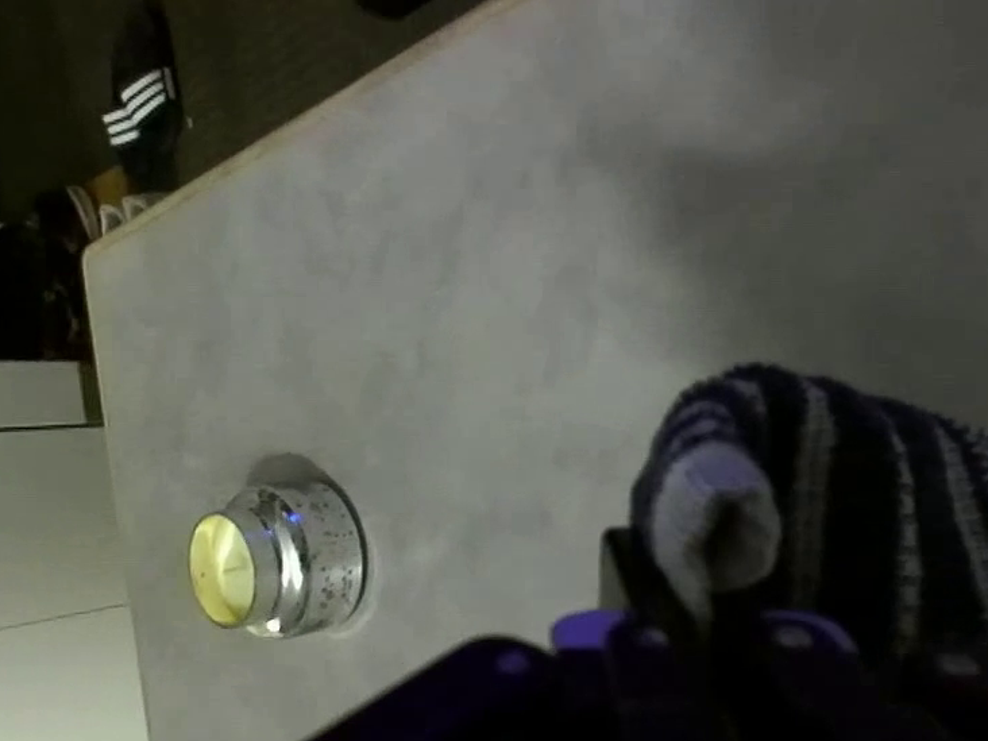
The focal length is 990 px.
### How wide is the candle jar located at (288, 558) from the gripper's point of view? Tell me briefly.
I'd estimate 8.7 cm.

